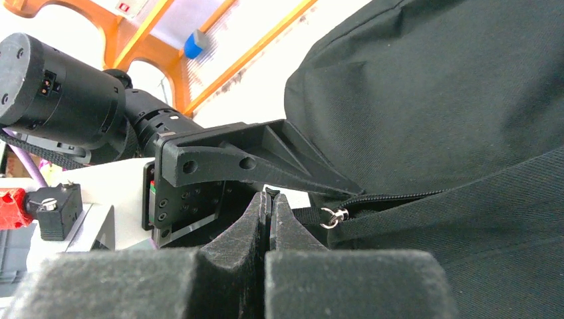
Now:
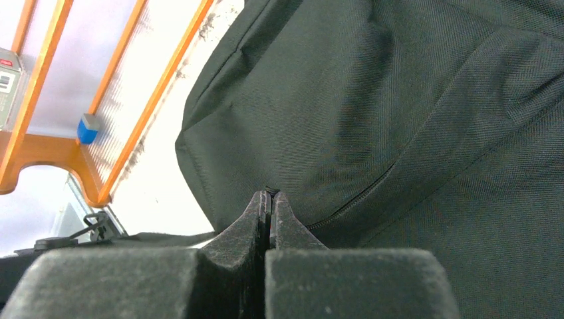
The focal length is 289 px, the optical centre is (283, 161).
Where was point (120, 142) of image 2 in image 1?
[219, 67]
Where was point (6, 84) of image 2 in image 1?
out of view
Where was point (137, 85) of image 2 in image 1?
[255, 18]
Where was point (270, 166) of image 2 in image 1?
[390, 138]
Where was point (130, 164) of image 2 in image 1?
[222, 90]
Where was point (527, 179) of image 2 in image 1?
out of view
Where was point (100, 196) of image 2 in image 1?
[185, 109]
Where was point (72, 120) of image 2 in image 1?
[183, 32]
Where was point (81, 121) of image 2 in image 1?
[191, 36]
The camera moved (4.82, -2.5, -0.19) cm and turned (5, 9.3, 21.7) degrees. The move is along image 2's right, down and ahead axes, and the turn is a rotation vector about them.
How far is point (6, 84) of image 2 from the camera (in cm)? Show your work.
Same point in image 1: out of view, so can't triangulate
Depth ~ 42.5 cm
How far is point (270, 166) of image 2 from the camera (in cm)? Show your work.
Same point in image 1: (390, 138)
Lens distortion: small
With the camera's turn undone = (390, 138) rotated by (-5, -9.3, -21.7) degrees = (329, 136)
Disparity in x = 329 - 270 = 59 px
Pixels from centre = 329 - 283 = 46 px
Depth = (focal length * move right - pixels from centre * move ahead) / disparity = (289 * 4.82 - 46 * (-0.19)) / 59 = (1392.98 - (-8.74)) / 59 = 1401.72 / 59 = 23.8 cm
